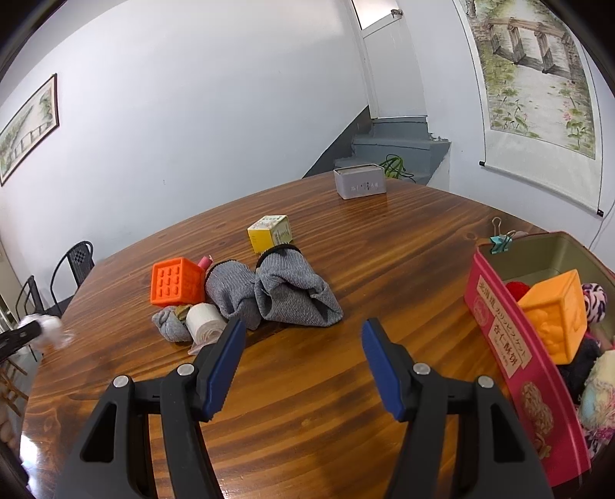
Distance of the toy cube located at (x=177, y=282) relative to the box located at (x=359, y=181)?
roughly 41.8 cm
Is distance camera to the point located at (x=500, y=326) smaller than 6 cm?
nope
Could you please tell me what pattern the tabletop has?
It has a streaky brown wood grain with lighter and darker bands.
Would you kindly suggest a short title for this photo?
Robot gripper at a cluttered table
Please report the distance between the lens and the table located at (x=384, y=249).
roughly 30.9 cm
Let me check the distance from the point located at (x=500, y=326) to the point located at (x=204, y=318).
roughly 25.8 cm
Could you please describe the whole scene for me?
A robot's black and blue gripper fingers reach over a glossy wooden table in a white-walled room. Grey cloth items, an orange block and some small boxes sit on the table, with an open box of assorted things on the right. Hanging pictures, dark chairs and a few grey steps can be seen in the background.
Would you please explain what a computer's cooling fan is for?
It moves air over the parts inside to keep them from overheating.
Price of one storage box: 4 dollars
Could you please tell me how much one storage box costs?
4 dollars
